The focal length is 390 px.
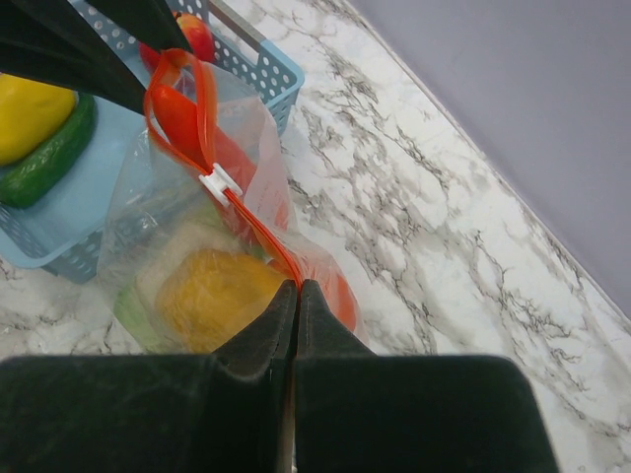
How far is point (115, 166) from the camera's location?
1.302 ft

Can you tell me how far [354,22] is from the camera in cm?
55.4

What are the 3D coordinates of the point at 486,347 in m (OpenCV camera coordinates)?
(0.175, 0.113, 0.400)

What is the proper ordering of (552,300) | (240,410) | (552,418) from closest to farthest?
(240,410), (552,418), (552,300)

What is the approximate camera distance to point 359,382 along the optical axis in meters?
0.033

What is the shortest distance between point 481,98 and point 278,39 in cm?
27.3

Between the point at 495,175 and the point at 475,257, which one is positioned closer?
the point at 475,257

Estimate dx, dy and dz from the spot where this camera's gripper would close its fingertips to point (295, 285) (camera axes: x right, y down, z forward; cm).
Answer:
(-0.2, -0.3, -0.9)

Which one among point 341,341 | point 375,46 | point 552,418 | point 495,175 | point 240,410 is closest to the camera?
point 240,410

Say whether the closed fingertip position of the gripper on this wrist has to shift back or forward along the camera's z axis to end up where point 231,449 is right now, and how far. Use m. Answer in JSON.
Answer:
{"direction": "back", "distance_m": 0.102}

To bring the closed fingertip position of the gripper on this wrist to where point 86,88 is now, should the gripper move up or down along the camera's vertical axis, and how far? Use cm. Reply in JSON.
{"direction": "up", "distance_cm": 9.6}

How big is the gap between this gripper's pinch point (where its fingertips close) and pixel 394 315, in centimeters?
26.6

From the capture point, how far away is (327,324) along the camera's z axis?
0.326 feet

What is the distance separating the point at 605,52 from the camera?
352 millimetres

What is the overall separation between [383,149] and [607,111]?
0.746ft

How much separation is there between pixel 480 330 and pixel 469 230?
0.117 m

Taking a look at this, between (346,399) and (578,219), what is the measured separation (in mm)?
517

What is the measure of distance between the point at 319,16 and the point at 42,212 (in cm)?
43.3

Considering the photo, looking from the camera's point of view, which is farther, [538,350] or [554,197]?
[554,197]

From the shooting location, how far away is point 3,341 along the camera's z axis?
320mm

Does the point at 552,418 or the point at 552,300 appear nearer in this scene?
the point at 552,418

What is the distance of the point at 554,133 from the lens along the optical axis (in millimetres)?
426

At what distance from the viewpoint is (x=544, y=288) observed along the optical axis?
44.1 cm

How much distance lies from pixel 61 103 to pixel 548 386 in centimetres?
56.5

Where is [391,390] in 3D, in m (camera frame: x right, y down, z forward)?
(0.006, 0.013, 0.032)

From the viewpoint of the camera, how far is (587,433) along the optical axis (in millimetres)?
384

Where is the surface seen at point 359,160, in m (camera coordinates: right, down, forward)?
(0.049, -0.093, 0.461)
